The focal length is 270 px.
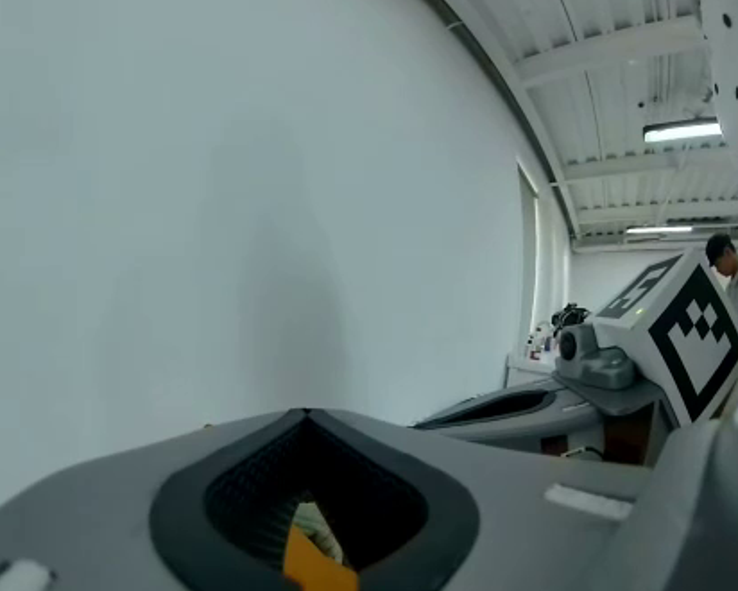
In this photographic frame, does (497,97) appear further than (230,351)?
Yes

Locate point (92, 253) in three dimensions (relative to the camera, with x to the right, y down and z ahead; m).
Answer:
(-0.414, -0.061, 0.271)

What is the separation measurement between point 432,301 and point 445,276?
0.407 feet

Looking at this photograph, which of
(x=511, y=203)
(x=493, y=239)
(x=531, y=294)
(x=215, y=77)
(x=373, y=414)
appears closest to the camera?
(x=215, y=77)

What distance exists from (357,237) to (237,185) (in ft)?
1.075

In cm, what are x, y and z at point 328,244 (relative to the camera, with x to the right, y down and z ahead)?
(-9.2, -12.0, 61.6)

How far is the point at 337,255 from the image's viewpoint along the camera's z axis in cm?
63.7

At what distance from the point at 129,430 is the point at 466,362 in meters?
1.199

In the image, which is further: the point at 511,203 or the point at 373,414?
the point at 511,203

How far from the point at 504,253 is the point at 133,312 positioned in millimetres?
1670

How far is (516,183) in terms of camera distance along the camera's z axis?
179.2 cm

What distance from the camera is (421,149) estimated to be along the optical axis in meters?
0.901

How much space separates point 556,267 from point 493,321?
2.958m

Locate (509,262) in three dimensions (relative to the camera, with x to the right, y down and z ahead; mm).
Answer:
(849, -189, 1587)

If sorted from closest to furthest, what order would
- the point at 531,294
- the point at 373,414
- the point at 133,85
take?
the point at 133,85, the point at 373,414, the point at 531,294

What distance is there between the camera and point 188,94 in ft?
1.158

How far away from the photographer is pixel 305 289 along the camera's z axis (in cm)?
57.6

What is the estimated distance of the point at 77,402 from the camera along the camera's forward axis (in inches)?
10.05

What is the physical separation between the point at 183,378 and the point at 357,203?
0.569 metres

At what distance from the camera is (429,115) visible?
3.110 feet

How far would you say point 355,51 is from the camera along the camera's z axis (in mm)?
665

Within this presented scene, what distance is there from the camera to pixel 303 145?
0.551 metres

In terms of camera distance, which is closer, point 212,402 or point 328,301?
point 212,402
